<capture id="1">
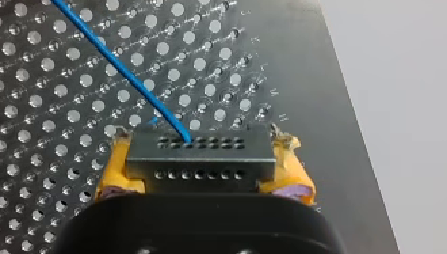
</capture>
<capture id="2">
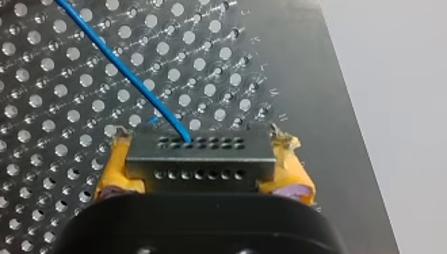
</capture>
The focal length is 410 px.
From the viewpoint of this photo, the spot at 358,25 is 0.347 m away.
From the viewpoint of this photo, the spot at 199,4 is 0.313 m away.
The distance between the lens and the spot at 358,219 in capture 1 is 0.361 m.
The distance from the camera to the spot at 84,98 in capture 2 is 0.321 m.
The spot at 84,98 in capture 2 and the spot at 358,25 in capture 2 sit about 0.232 m from each other.
